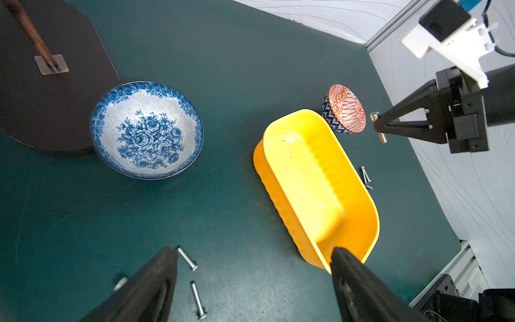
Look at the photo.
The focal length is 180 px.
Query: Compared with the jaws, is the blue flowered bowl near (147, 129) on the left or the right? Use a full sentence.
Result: From the hand's current position, the blue flowered bowl near (147, 129) is to the left.
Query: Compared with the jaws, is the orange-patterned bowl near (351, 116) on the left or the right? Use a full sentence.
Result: From the hand's current position, the orange-patterned bowl near (351, 116) is to the right.
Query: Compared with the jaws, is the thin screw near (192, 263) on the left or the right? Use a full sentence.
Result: From the hand's current position, the thin screw near (192, 263) is to the left.
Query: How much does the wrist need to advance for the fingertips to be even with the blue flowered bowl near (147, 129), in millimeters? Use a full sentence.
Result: The gripper's remaining advance to be level with the blue flowered bowl near (147, 129) is 173 millimeters.
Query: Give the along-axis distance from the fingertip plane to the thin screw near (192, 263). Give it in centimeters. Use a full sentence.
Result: Looking down the gripper's axis, the fingertips are behind the thin screw near (192, 263) by 8.5 centimeters.
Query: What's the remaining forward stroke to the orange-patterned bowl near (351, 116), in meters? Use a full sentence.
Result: In the gripper's forward direction, the gap from the tips to the orange-patterned bowl near (351, 116) measures 0.370 meters.
